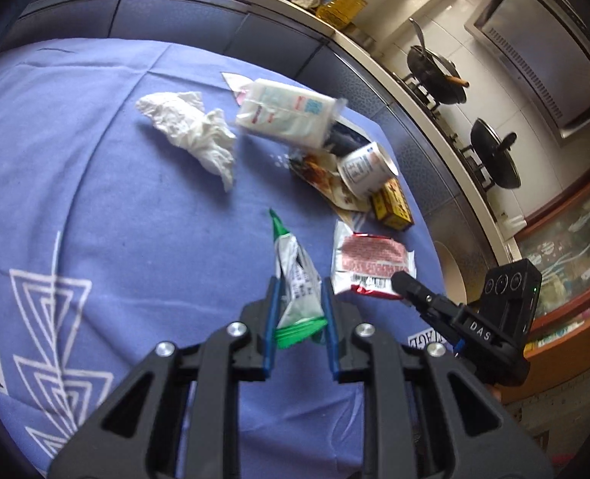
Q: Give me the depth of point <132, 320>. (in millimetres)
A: About 123 mm.
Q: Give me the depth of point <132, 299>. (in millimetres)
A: About 128 mm.
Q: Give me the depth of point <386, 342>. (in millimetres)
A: About 73 mm.
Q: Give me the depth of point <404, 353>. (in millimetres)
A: About 72 mm.
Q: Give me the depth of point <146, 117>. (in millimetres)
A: About 181 mm.
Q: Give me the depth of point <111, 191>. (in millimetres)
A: About 141 mm.
